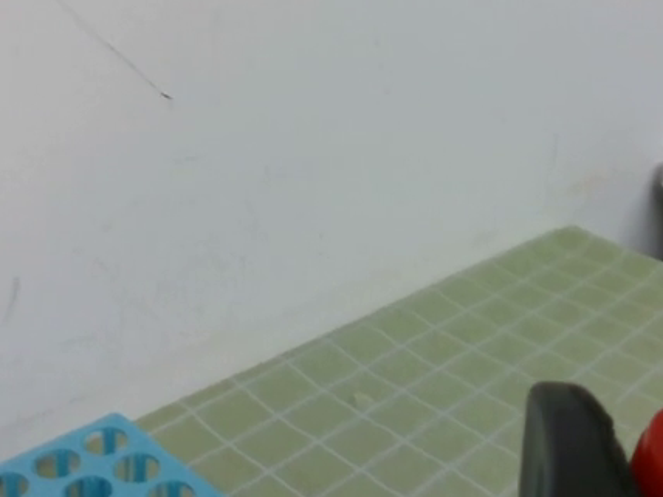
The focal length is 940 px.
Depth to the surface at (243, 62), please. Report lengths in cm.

Along the camera's viewing axis, the surface at (243, 62) is 61.8 cm out.

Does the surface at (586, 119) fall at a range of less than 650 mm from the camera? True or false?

False

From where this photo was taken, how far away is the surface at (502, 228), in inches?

The camera is separated from the surface at (502, 228) by 36.1 in.

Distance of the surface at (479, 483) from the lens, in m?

In this image, the depth of the surface at (479, 483) is roughly 0.625 m.

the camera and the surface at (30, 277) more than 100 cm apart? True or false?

False

